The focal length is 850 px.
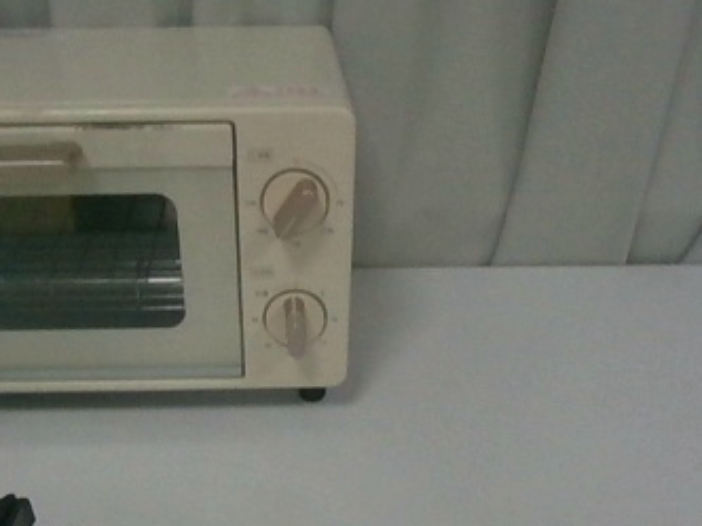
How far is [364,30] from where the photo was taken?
0.592m

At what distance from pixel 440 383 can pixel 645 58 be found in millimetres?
271

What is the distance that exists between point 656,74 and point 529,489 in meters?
0.316

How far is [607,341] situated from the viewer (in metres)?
0.639

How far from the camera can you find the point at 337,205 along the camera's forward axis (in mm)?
455

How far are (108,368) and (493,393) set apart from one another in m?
0.252

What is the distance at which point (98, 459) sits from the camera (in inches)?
19.09

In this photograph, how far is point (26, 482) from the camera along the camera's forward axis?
462mm

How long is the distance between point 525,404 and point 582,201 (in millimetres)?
189

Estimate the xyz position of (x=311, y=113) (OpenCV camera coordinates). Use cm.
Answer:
(-2.0, -7.5, 42.7)

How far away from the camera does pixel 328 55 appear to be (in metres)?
0.526

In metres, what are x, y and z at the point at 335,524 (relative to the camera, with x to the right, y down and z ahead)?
(-0.009, 0.142, 0.450)

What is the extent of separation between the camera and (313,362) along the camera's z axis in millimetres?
502

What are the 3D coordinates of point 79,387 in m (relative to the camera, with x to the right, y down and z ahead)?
(-0.164, 0.075, 0.492)

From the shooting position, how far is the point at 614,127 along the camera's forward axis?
0.641 m

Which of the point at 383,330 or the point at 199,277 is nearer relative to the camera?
the point at 199,277

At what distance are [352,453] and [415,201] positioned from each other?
0.232 m

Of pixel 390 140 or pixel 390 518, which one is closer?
pixel 390 518

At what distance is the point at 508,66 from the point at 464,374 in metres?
0.223

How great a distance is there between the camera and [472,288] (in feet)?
2.280
